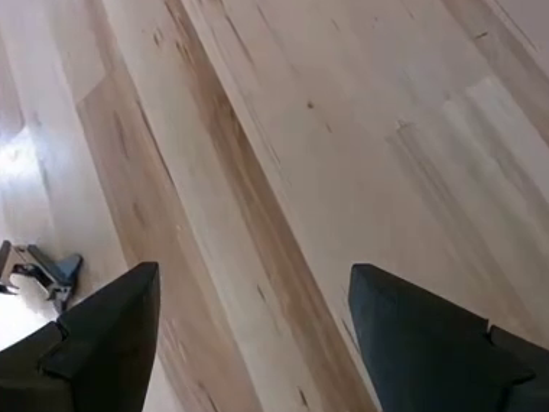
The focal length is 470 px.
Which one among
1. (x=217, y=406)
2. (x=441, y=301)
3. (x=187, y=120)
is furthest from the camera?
(x=187, y=120)

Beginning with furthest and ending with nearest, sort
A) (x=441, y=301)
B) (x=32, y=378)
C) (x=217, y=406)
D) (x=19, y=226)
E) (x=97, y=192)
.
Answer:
(x=19, y=226) → (x=97, y=192) → (x=217, y=406) → (x=441, y=301) → (x=32, y=378)

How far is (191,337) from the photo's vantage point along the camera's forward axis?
210 mm

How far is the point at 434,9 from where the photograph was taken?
177mm

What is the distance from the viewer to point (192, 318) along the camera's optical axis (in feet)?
0.691

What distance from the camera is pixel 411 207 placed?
17.3 centimetres

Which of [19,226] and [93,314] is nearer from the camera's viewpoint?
[93,314]

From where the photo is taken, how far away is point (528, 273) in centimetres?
15.5

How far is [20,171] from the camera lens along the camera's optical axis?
0.283m

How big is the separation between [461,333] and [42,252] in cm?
25.1

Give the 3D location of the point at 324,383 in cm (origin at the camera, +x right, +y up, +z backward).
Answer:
(1.8, -6.8, -18.0)

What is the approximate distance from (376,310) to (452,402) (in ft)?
0.084

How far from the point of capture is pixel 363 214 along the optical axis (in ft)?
0.592

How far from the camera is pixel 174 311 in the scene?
21.6 cm

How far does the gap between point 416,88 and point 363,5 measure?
4.2cm

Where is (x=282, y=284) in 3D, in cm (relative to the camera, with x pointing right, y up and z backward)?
(0.3, -3.2, -19.2)

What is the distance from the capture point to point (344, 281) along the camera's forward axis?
0.181m

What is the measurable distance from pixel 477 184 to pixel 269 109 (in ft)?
0.285

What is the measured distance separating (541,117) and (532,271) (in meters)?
0.048

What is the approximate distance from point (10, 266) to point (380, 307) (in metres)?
0.214

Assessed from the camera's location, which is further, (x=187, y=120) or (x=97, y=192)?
(x=97, y=192)

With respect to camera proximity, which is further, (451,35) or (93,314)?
(451,35)

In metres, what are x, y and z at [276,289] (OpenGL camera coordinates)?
(0.000, -0.034, -0.194)
